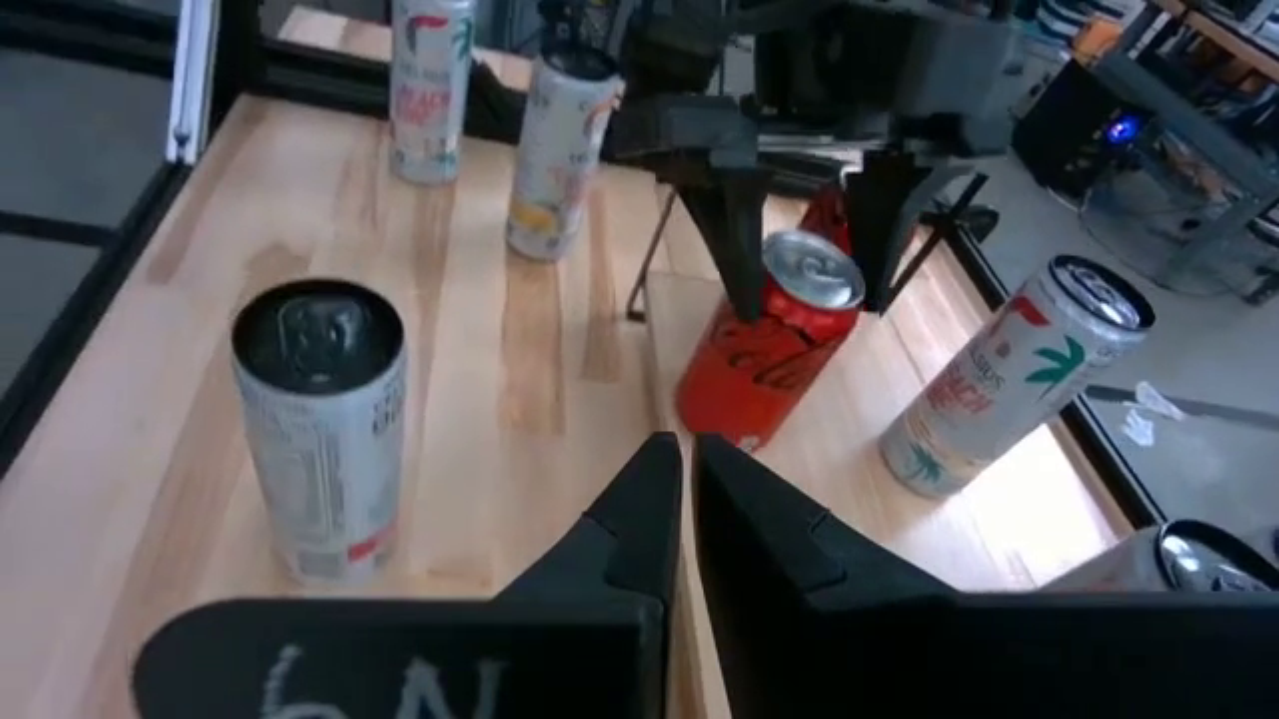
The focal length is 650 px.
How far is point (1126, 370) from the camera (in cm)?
224.7
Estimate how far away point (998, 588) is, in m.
0.373
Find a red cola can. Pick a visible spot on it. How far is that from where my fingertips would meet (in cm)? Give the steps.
Where the fingertips would meet: at (699, 465), depth: about 10.9 cm
Red cola can: at (762, 358), depth: about 31.9 cm
Forward = object depth - fingertip depth = 31.9 - 10.9 = 21.0 cm
Right of the fingertips: about 5.1 cm
Down from the fingertips: about -1.6 cm
Distance = sqrt(forward^2 + right^2 + down^2) = sqrt(21.0^2 + 5.1^2 + (-1.6)^2) = 21.7 cm
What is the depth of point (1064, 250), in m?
2.768
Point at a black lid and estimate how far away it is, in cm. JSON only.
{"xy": [316, 330], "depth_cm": 22.4}
